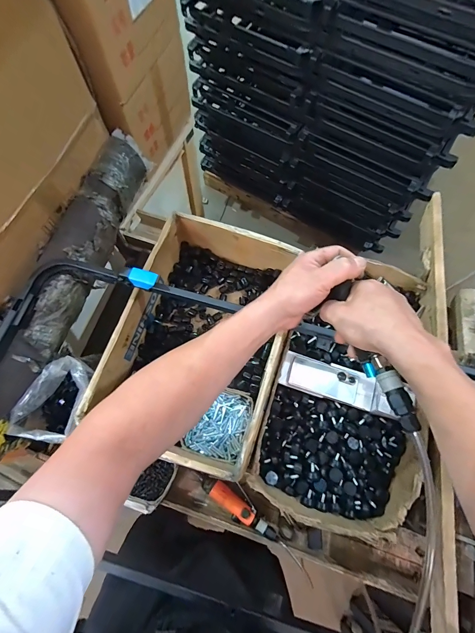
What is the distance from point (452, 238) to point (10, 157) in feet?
7.236

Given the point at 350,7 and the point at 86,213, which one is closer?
the point at 86,213

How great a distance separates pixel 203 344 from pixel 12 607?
24.9cm

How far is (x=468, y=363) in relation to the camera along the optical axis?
0.659 metres

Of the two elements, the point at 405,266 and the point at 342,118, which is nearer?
the point at 342,118

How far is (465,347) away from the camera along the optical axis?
2.258 ft

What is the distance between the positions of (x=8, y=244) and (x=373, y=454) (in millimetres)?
922

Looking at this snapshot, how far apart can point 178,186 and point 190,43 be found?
19.49 inches

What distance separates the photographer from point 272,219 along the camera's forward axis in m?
1.726

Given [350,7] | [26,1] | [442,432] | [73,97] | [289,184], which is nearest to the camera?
[442,432]

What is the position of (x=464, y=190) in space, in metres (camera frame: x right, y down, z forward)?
(1.380, -0.765, 1.805)

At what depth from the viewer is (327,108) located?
1040 millimetres

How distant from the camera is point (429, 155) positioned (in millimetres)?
969

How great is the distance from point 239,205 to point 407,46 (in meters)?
1.117

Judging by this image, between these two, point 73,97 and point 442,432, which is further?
point 73,97

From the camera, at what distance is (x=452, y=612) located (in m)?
0.500

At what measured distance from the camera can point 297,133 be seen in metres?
1.154

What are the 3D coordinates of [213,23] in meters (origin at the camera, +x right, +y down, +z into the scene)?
(-0.085, -1.035, 1.045)

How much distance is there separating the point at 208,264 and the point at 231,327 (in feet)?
1.701

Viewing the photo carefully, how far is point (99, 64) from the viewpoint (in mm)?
651

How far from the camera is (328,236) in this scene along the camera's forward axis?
1577 millimetres

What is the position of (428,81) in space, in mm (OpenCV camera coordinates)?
(541, -667, 842)

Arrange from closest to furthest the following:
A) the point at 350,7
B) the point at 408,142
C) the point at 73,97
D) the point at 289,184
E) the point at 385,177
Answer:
the point at 73,97
the point at 350,7
the point at 408,142
the point at 385,177
the point at 289,184
